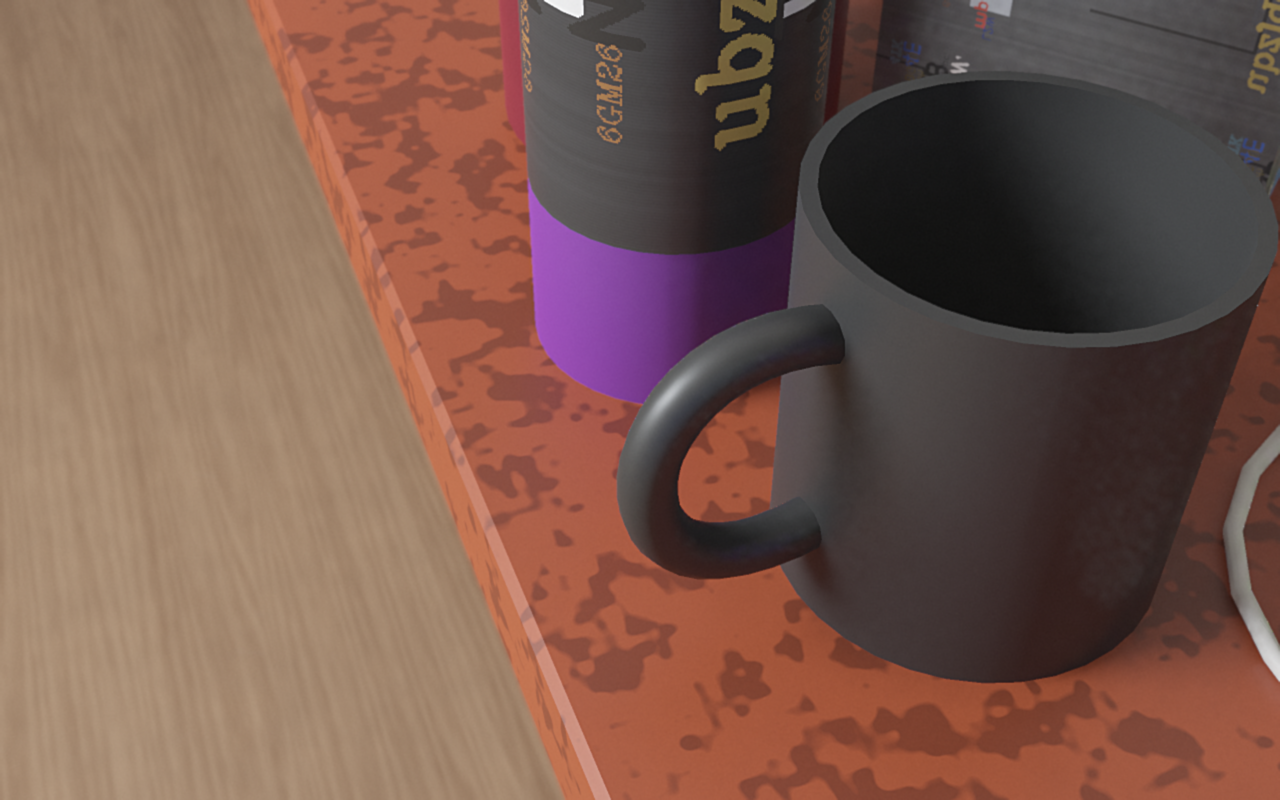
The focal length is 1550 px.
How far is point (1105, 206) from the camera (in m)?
0.282
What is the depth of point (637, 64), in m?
0.271
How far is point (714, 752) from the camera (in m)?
0.263
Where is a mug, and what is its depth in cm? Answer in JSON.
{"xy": [960, 425], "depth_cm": 23.4}
